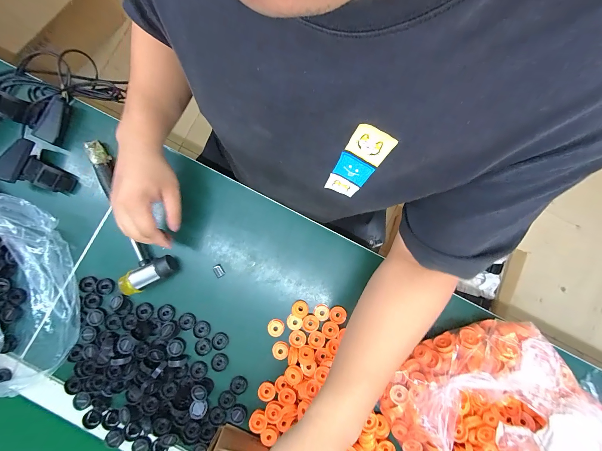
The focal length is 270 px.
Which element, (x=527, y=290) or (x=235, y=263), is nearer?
(x=235, y=263)

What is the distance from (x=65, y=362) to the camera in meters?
0.398

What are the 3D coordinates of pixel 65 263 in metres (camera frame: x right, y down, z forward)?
(-0.357, 0.057, 0.404)

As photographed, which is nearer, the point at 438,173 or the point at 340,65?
the point at 340,65

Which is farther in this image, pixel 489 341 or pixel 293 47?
pixel 489 341

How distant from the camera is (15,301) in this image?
0.412 m

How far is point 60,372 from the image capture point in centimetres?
39.5

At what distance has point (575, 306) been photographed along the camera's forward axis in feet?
3.759

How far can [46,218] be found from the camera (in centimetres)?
38.8

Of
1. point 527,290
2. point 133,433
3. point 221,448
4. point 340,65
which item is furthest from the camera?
point 527,290

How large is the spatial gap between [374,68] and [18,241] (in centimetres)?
52.2

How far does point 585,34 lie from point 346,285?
0.355 meters

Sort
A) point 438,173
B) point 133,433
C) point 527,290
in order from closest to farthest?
1. point 438,173
2. point 133,433
3. point 527,290

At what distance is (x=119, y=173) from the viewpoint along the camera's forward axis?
33.3 cm

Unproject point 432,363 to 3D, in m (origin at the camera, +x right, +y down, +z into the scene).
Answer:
(0.184, 0.194, 0.372)

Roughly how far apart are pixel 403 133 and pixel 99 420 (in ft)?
1.827

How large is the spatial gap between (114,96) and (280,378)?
0.549 meters

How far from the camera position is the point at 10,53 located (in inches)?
35.03

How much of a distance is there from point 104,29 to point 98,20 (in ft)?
0.106

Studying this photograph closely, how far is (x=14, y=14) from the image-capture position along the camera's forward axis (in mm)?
881

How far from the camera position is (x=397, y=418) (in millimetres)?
386

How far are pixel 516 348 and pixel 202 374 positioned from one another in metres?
0.446

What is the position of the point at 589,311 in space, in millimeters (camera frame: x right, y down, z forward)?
(1218, 363, 1122)
